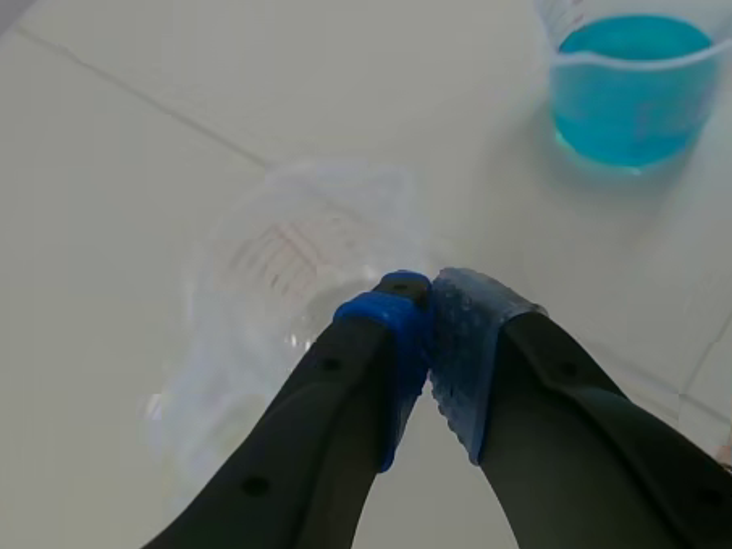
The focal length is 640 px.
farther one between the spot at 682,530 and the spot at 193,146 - The spot at 193,146.
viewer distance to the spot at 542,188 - 32.2 centimeters.
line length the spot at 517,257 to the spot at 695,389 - 9.8 centimeters.
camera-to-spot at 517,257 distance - 31.0 centimeters.
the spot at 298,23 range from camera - 41.6 centimeters.
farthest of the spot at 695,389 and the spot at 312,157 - The spot at 312,157.
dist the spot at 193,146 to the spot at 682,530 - 37.7 centimeters.
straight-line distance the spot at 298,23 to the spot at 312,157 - 10.9 centimeters.
